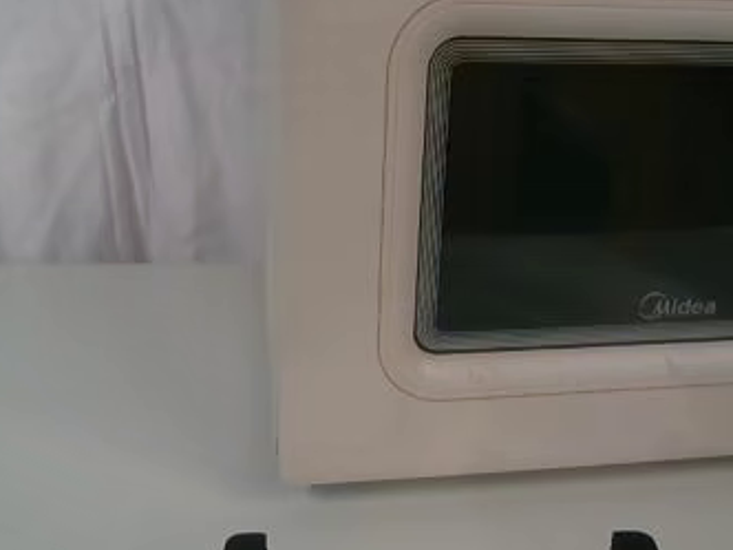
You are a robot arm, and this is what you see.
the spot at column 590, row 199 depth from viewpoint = 0.338 metres
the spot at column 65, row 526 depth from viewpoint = 0.372 metres
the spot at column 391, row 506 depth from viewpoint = 0.381 metres
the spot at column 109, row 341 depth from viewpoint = 0.523 metres
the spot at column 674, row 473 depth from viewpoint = 0.400 metres
